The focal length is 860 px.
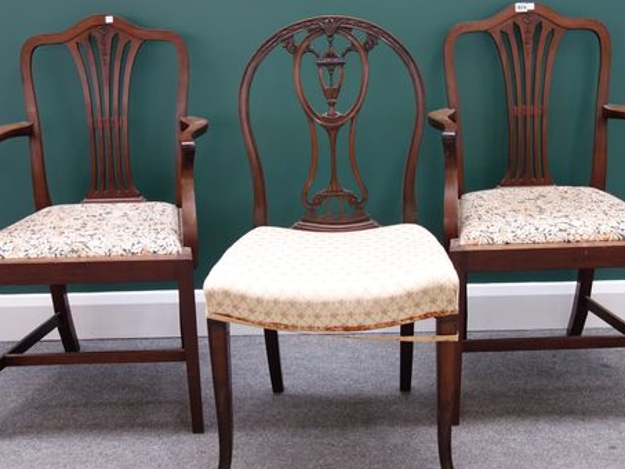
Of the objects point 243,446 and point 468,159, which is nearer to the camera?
point 243,446

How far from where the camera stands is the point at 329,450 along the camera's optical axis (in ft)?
6.75

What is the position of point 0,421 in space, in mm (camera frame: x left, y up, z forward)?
(815, -489, 2256)

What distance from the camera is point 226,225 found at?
2716 millimetres

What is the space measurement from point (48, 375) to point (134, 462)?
642 millimetres

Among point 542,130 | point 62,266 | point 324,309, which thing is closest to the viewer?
point 324,309

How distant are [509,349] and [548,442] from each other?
243mm

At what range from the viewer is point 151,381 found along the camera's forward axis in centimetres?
248

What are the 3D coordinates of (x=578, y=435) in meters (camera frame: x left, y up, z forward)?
(-0.65, -0.49, 2.08)

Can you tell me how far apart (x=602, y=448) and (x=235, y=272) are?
97cm

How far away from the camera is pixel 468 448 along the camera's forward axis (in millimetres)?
2034

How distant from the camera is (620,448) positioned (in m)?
2.01

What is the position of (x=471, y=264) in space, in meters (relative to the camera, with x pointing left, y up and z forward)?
(-0.38, -0.07, 2.03)

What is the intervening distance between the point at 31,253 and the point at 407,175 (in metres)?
0.94

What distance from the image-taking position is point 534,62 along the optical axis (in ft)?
8.26

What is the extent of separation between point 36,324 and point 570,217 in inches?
66.9

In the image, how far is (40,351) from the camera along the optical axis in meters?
2.75

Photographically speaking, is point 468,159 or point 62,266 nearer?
point 62,266

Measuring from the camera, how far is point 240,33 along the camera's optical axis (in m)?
2.58

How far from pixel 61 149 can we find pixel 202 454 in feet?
3.67

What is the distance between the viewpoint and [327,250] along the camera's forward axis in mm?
1942

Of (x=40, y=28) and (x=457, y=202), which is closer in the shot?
(x=457, y=202)

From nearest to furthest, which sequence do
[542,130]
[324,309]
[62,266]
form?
[324,309], [62,266], [542,130]
